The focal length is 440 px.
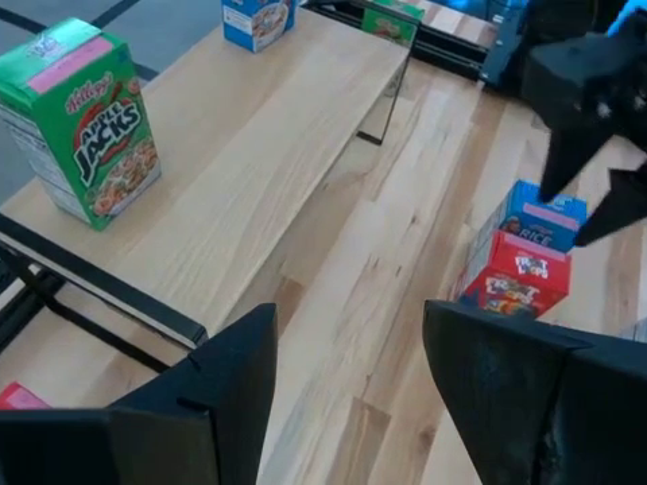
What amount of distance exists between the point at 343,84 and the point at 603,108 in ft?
0.839

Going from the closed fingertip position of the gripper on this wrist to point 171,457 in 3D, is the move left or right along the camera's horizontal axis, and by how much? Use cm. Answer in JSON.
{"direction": "left", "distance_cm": 2.2}

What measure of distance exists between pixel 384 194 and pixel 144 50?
1821mm

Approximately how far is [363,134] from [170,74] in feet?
0.976

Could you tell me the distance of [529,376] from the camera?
6.7 centimetres

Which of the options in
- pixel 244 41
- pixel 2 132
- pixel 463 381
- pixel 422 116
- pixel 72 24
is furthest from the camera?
pixel 2 132

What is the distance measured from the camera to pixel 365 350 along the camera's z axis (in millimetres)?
456

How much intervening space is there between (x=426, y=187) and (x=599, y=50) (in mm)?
334

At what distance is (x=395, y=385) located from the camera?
0.440 m

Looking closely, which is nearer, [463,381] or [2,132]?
[463,381]

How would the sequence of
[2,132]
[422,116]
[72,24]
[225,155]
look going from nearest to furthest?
[72,24] < [225,155] < [422,116] < [2,132]

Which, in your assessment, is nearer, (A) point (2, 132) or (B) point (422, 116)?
(B) point (422, 116)

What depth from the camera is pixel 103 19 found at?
6.669ft

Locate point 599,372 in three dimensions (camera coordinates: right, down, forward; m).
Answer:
(0.035, 0.016, 0.055)

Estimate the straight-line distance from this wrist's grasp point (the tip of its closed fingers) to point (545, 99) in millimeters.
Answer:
240

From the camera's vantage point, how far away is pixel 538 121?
712 millimetres

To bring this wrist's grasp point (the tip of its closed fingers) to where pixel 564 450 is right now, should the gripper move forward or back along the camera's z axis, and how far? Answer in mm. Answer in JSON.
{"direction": "back", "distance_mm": 50}

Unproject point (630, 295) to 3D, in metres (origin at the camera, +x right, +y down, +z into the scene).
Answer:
(0.377, 0.066, 0.543)

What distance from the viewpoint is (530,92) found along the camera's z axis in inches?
11.42

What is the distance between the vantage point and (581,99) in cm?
25.4

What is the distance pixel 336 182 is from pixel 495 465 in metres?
0.518

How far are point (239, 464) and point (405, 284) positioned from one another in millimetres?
451

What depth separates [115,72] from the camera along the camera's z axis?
258 mm

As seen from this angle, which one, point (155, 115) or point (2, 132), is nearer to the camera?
point (155, 115)

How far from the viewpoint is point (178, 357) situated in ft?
1.390

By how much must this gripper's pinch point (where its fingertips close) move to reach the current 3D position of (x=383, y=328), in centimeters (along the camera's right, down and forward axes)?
(5.8, 7.2, 36.4)

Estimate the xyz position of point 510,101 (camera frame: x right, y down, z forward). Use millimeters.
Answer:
(309, -233, 731)
